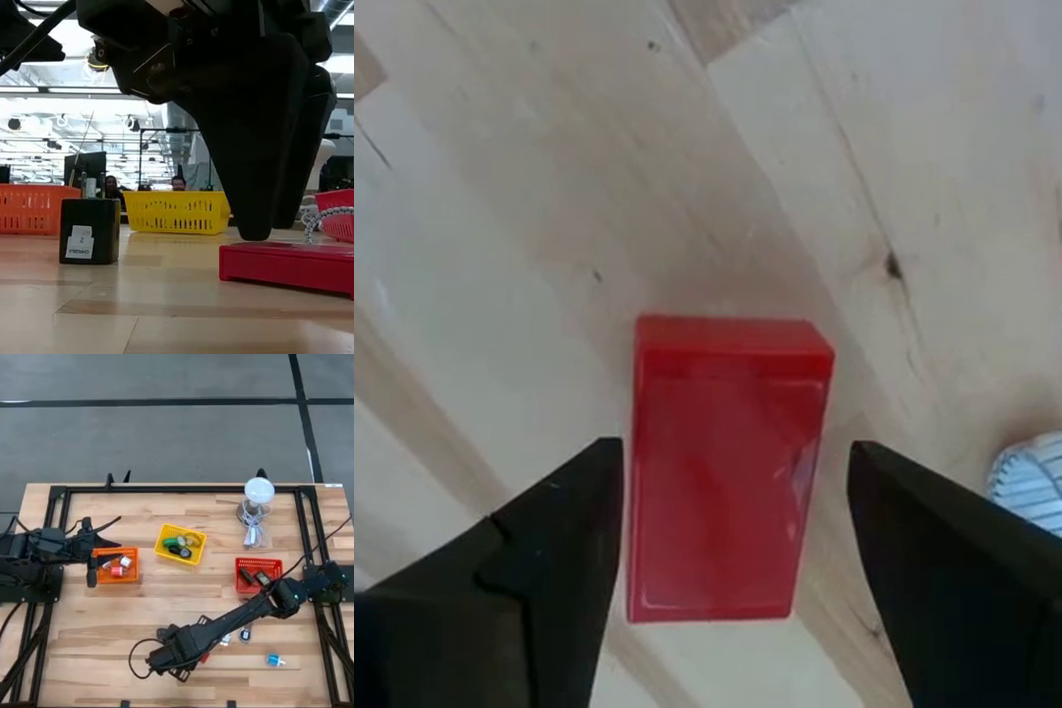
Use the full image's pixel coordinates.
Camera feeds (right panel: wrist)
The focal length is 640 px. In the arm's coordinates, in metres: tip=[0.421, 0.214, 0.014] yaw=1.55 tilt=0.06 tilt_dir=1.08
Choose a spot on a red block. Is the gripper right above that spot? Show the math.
Red block: at (724, 466)
Where the gripper would land: (734, 448)
Gap right in the picture ≈ -0.002 m
Gap up in the picture ≈ -0.004 m
Picture right, in the arm's axes = (cos(yaw), sin(yaw)) = (cos(1.55), sin(1.55)) = (0.021, 1.000)
Picture up, in the arm's axes = (-sin(yaw), cos(yaw)) = (-1.000, 0.021)
Move = gap right × picture right + gap up × picture up = -0.002 × (0.021, 1.000) + (-0.004) × (-1.000, 0.021) = (0.004, -0.002) m
Target = tip + move = (0.421, 0.214) + (0.004, -0.002) = (0.425, 0.212) m
Distance to move = √(0.004² + (-0.002)²) = 0.004 m
Lined up (within 0.02 m)? 0.004 < 0.02, so yes
